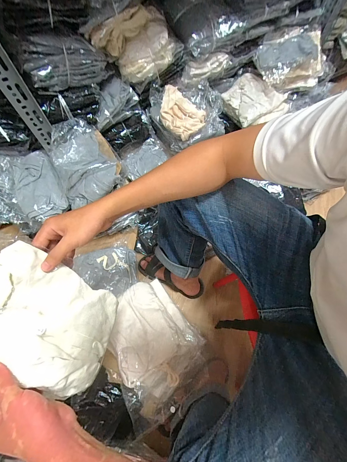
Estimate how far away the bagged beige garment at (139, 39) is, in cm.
70.3
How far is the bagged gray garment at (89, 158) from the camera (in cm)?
71.5
